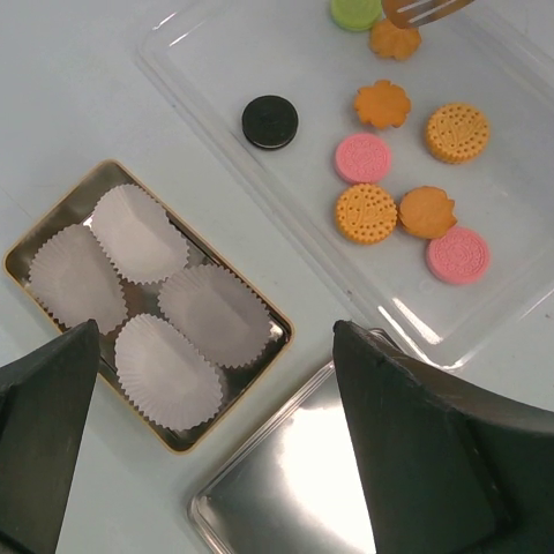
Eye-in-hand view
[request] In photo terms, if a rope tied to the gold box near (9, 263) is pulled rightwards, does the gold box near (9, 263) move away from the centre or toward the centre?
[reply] toward the centre
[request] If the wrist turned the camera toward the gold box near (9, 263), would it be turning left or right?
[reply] left
